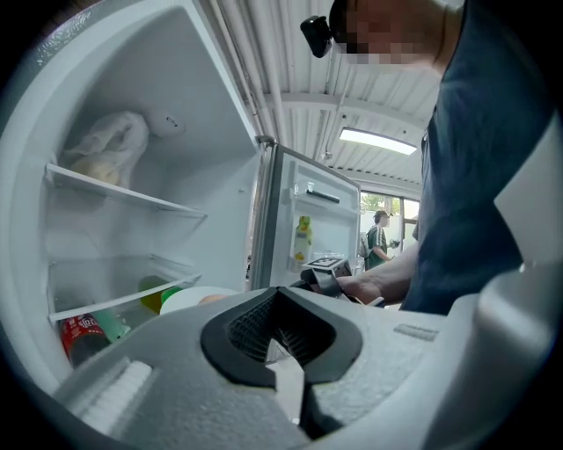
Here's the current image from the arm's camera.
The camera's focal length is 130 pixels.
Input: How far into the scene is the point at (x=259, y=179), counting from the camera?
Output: Somewhere near 40.7 centimeters.
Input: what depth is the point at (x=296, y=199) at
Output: It's roughly 40.5 centimeters from the lens.
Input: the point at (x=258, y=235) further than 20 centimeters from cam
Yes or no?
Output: yes
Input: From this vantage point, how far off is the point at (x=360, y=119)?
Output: About 147.1 centimeters.
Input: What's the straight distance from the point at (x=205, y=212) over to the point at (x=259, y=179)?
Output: About 21.1 centimeters apart.
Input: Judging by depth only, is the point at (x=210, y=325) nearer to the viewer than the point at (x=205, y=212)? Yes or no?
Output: yes
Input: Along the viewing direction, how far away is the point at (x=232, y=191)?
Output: The depth is 40.5 centimeters.
